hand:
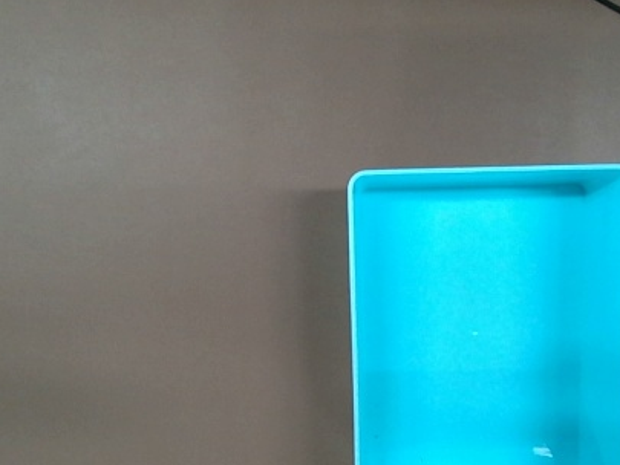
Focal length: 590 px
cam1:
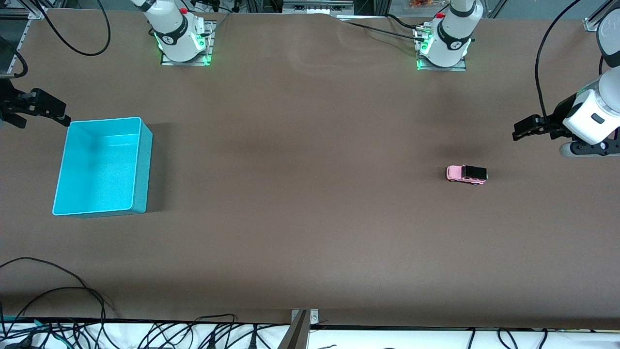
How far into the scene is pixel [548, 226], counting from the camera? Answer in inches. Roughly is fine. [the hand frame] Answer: 22
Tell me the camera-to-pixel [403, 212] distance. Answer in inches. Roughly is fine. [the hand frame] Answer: 23
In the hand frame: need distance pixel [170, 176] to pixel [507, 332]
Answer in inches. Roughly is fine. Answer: 14
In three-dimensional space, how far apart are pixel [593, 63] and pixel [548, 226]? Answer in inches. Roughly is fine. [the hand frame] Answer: 6
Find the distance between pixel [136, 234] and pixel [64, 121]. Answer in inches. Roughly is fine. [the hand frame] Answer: 5
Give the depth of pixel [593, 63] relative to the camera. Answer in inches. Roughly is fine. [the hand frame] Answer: 22
